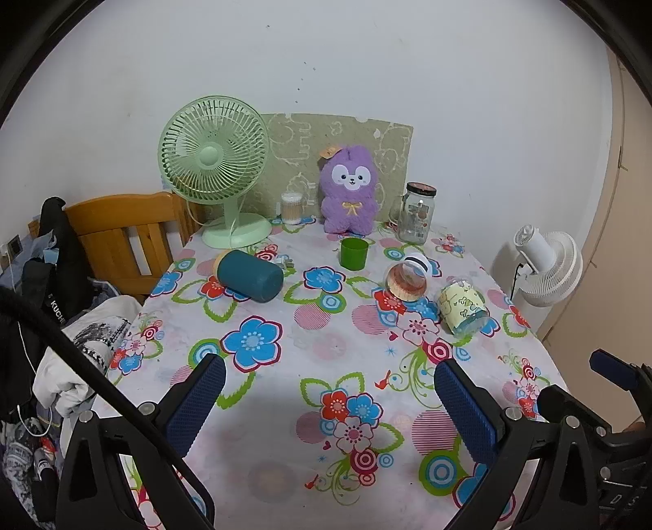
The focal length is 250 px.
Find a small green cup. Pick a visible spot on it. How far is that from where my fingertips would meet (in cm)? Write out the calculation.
Where the fingertips would meet: at (328, 349), depth ≈ 13.1 cm
Small green cup: at (354, 249), depth ≈ 49.2 cm
Ahead = object depth - fingertip depth = 49.2 - 13.1 = 36.1 cm
Right of the fingertips ≈ 5.1 cm
Down from the fingertips ≈ -10.4 cm
Straight-line distance = √(ahead² + right² + down²) = √(36.1² + 5.1² + (-10.4)²) = 37.9 cm
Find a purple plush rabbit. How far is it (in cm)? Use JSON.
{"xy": [347, 179], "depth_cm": 54.6}
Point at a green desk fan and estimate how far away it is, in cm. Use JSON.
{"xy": [214, 146], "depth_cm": 35.2}
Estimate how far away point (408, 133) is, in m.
0.552
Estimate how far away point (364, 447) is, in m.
0.216
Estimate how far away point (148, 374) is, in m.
0.253
